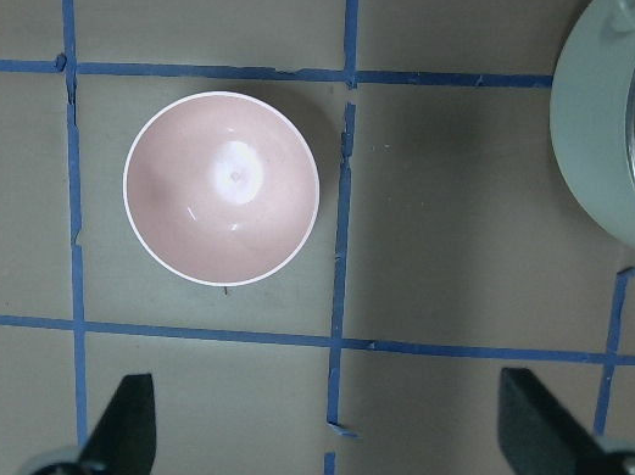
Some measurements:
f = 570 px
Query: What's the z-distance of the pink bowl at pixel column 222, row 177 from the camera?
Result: 48.2 cm
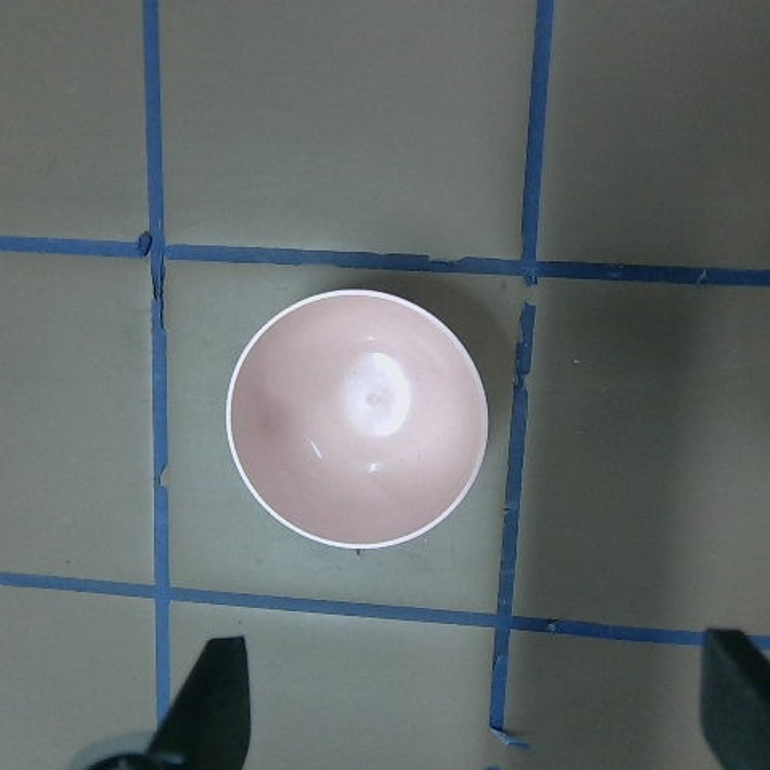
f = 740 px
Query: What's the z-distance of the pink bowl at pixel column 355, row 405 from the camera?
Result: 47.8 cm
